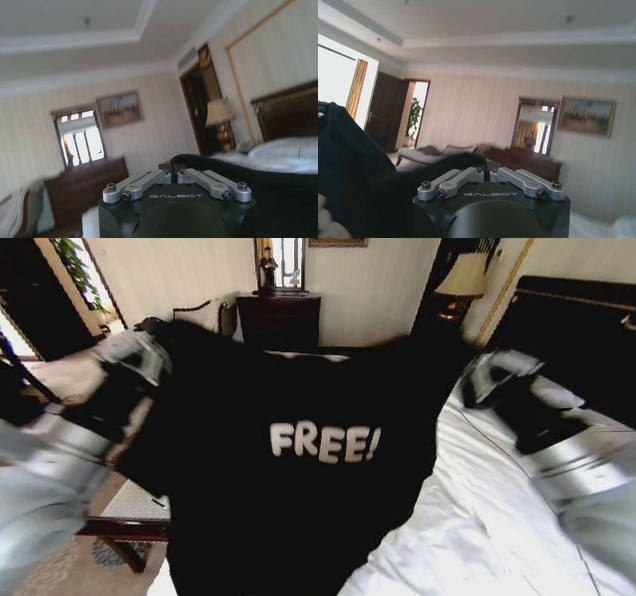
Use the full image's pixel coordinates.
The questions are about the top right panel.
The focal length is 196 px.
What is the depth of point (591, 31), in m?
2.402
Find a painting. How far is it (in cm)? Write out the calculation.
Pixel: (586, 115)
Edge pixels: (584, 133), (588, 99)
Size in pixels = sqrt((588 - 584)**2 + (133 - 99)**2) = 34 px
True size ~ 57.5 cm
Depth = focal length * true size / size in pixels = 196 * 57.5 / 34 = 331.5 cm
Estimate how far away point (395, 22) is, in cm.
318.2
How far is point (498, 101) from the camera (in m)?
3.919
